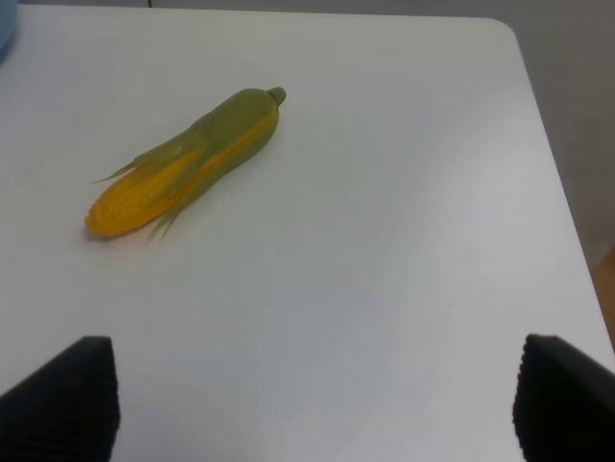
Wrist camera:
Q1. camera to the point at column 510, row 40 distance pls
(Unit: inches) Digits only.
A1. 24.4

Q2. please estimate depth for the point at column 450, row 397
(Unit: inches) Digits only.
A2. 15.1

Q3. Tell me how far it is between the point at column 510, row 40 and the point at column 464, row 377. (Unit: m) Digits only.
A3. 0.390

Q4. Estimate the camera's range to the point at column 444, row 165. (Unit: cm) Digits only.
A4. 50.9

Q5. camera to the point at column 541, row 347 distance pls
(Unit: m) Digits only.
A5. 0.110

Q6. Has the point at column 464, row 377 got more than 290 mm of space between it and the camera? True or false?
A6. true

